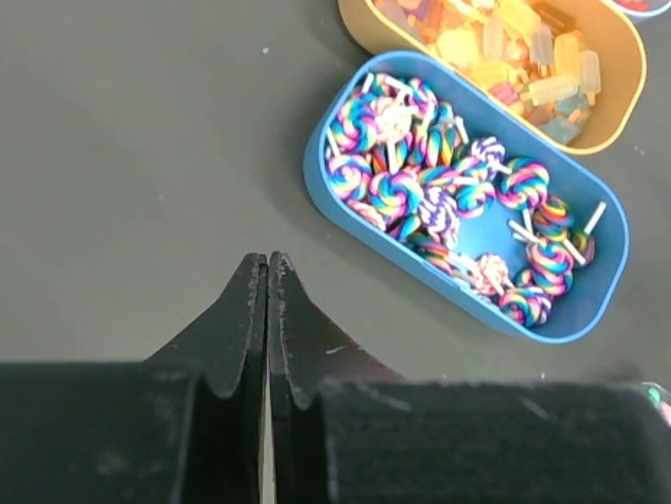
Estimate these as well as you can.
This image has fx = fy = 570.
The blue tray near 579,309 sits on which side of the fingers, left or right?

Right

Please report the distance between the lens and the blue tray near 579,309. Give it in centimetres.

32.3 cm

